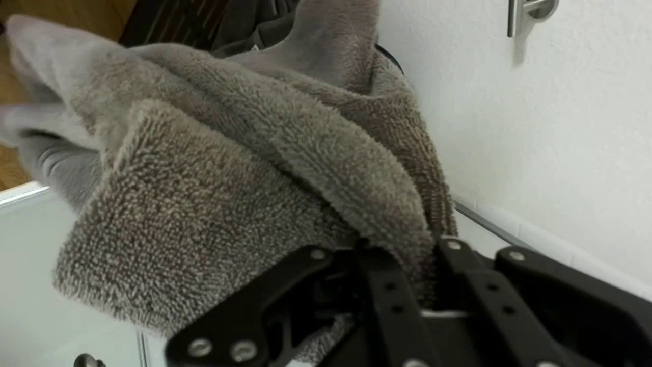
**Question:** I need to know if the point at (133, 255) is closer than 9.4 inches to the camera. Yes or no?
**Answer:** yes

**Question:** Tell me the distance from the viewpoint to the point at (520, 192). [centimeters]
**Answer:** It's 79.5 centimeters away.

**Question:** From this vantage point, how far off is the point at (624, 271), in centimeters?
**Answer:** Approximately 66.0 centimeters.

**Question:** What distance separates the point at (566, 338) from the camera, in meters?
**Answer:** Approximately 0.105 meters.

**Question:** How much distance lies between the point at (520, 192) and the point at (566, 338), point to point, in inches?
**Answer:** About 30.4 inches.

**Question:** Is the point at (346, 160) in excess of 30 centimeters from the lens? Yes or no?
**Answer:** no

